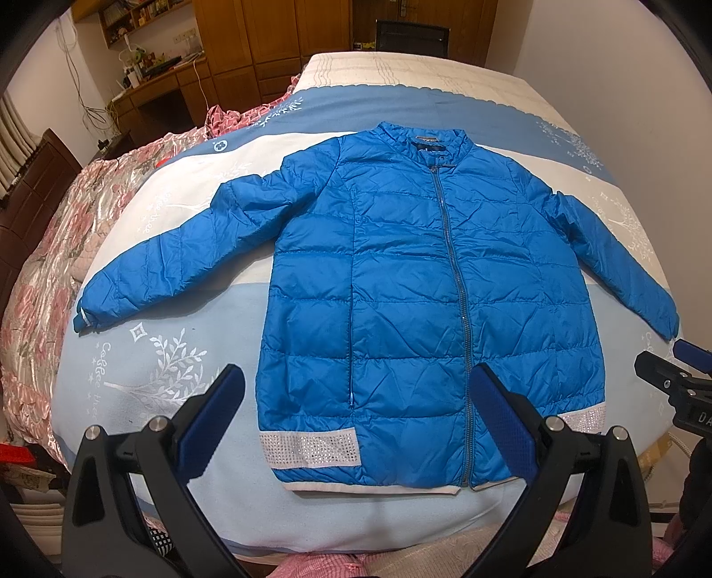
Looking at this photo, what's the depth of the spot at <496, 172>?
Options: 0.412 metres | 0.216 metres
0.412 metres
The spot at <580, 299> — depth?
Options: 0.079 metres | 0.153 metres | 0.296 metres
0.296 metres
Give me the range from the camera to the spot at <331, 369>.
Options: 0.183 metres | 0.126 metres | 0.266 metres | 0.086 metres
0.266 metres
